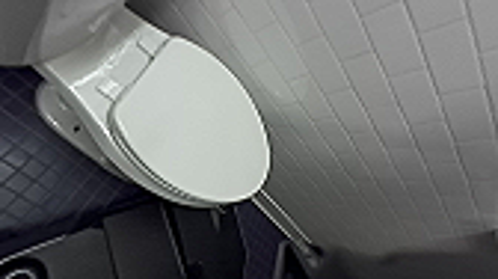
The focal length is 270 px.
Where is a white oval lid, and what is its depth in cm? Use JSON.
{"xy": [188, 129], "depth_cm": 61.7}
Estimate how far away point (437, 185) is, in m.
0.77
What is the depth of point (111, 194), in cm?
91.8
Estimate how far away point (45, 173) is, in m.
0.80
